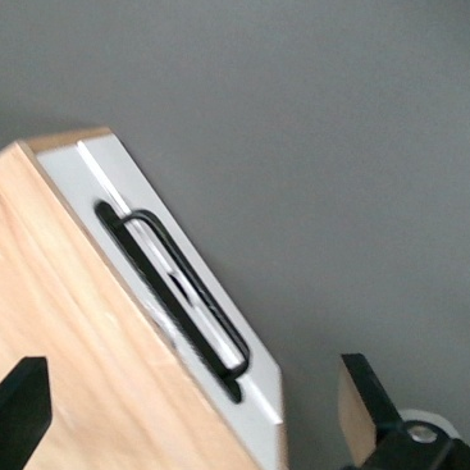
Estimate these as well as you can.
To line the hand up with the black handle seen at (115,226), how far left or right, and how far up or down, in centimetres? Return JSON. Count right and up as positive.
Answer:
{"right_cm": -7.8, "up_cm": 2.1}
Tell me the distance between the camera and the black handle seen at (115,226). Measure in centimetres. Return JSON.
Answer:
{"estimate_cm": 39.4}
